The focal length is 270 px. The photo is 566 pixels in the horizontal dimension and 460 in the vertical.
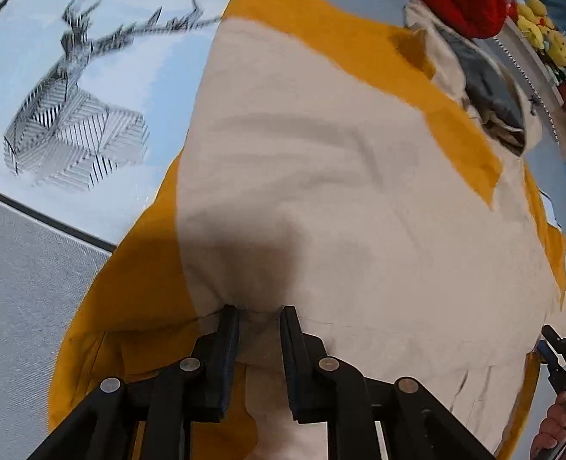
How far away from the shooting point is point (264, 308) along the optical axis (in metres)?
0.114

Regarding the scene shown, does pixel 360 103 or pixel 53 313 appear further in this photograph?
pixel 360 103

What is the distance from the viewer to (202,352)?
80mm

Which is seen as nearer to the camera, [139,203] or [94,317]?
[94,317]

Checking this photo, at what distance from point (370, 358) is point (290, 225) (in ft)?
0.278

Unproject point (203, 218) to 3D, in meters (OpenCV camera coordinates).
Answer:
(-0.034, -0.005, 0.110)

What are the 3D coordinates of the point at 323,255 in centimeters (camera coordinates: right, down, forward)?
(1.9, 1.2, 12.5)

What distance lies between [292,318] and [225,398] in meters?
0.046

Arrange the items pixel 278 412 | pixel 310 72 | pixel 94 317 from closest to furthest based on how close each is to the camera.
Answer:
pixel 94 317 → pixel 278 412 → pixel 310 72

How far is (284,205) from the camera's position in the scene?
0.122 metres

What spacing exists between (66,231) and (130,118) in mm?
75

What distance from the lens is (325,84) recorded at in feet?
0.458

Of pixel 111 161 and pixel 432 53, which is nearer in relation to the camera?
pixel 111 161

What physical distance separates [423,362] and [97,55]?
1.019ft

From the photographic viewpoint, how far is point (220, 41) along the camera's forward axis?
12.6cm

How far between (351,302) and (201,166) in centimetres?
9.8

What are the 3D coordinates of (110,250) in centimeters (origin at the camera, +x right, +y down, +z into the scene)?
(-8.7, 0.9, 11.3)

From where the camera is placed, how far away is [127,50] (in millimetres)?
134

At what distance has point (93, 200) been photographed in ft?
0.374

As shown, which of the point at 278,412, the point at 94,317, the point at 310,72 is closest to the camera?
the point at 94,317

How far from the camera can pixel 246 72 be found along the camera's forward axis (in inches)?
5.08

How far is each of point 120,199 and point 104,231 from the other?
0.019 meters

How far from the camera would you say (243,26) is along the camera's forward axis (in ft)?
0.411
